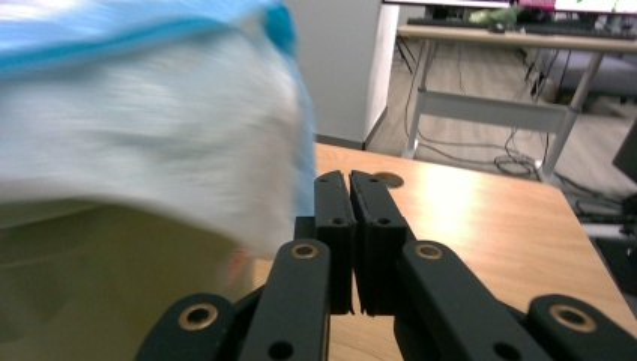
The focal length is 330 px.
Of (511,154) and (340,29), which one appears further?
(511,154)

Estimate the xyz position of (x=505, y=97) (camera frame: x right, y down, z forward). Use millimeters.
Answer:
(1765, -779, 3053)

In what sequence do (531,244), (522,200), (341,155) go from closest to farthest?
1. (531,244)
2. (522,200)
3. (341,155)

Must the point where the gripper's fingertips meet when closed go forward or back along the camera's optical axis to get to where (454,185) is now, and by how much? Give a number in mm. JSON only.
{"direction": "forward", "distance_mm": 371}

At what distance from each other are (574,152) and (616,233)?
2.992 ft

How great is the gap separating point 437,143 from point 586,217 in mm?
890

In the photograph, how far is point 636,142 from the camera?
1.50 m

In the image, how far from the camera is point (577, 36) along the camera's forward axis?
127.1 centimetres

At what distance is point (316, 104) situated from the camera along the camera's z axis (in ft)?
6.39

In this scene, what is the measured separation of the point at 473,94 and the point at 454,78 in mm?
564

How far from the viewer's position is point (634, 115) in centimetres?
270.7

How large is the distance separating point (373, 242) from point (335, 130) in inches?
76.22

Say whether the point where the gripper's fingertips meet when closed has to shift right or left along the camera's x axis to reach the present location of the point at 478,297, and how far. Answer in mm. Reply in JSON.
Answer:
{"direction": "right", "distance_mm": 19}

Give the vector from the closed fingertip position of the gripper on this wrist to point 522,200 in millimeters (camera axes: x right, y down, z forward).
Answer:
(277, 23, 342)

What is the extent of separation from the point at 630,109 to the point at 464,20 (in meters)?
2.37

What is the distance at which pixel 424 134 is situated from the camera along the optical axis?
7.379 ft

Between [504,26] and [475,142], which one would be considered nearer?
[504,26]

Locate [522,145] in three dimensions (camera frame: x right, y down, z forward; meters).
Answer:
(1.337, -0.227, 2.126)

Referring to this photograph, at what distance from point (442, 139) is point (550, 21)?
0.89 m

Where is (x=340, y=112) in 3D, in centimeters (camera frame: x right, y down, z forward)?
(13.2, -39.7, 191.5)

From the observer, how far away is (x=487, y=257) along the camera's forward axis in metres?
0.35

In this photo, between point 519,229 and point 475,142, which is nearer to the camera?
point 519,229

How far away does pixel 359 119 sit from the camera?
1.90 meters

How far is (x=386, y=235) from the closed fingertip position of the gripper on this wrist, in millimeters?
35

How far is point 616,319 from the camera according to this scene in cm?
29.0

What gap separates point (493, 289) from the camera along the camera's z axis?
1.035 feet

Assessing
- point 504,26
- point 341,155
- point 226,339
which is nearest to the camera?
point 226,339
